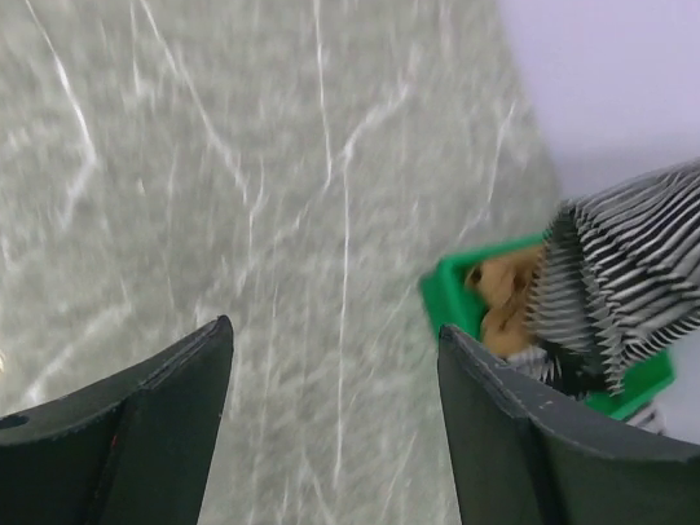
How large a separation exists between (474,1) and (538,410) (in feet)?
2.73

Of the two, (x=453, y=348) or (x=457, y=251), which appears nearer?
(x=453, y=348)

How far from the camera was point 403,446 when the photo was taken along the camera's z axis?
51.3 cm

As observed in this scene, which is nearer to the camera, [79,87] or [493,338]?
[79,87]

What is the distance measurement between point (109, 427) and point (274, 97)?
1.672ft

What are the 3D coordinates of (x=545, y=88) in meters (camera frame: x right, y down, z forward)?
(0.306, -0.272, 0.792)

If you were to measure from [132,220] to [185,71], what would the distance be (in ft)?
0.54

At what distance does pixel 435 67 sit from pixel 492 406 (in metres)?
0.68

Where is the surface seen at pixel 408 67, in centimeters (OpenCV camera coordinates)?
(7.6, -25.4, 66.5)

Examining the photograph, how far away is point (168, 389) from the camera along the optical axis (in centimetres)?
10.0

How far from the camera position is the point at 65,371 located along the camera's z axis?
1.244 ft

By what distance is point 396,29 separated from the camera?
2.204 ft

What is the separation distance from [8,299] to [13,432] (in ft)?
1.21

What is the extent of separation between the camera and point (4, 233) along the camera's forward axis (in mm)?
383

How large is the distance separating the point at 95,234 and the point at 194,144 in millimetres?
127

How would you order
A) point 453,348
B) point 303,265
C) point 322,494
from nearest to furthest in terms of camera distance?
point 453,348
point 322,494
point 303,265

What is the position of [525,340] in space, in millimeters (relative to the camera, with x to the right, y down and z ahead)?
(197, 88, 563)

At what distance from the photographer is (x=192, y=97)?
0.49 meters

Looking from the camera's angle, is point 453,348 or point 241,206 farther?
point 241,206

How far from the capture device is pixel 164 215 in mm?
449

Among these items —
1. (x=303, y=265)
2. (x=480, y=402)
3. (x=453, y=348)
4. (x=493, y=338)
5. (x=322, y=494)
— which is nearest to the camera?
(x=480, y=402)

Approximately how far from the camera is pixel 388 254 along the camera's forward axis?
568 millimetres

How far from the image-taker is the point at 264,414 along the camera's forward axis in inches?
17.67
